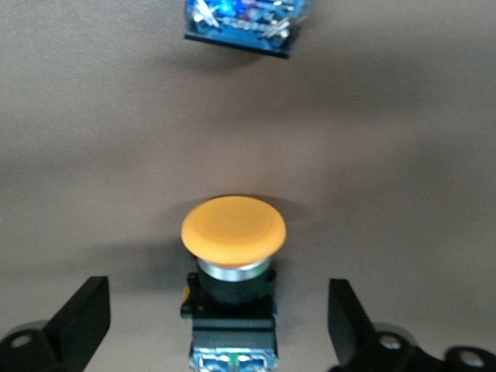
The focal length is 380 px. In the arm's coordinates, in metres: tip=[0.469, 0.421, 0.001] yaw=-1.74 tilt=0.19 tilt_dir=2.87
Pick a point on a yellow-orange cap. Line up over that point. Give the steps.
Yellow-orange cap: at (233, 232)
Going straight down, the gripper lands at: (223, 288)
Offset right in the image ~ 0.006 m
Offset up in the image ~ 0.038 m
Image right, in the arm's axes = (cos(yaw), sin(yaw)) = (cos(-1.74), sin(-1.74)) = (-0.168, -0.986)
Image up, in the arm's axes = (-sin(yaw), cos(yaw)) = (0.986, -0.168)
Move = offset right * image right + offset up * image up = 0.006 * (-0.168, -0.986) + 0.038 * (0.986, -0.168) = (0.036, -0.012) m
New position = tip + move = (0.469, 0.421) + (0.036, -0.012) = (0.505, 0.409) m
Length of the move = sqrt(0.036**2 + (-0.012)**2) = 0.038 m
Lined up before moving (within 0.02 m)? 0.038 >= 0.02, so no
